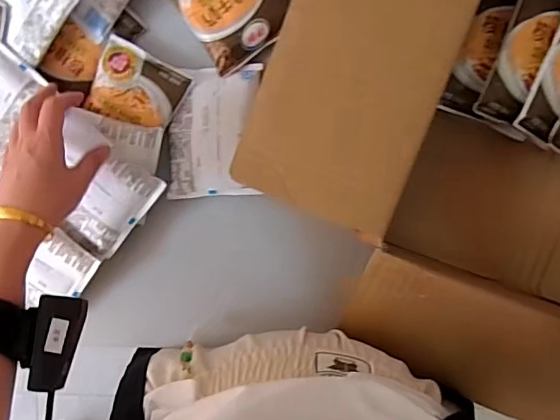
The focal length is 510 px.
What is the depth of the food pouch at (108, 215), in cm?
50.9
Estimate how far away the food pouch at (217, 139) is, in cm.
51.0
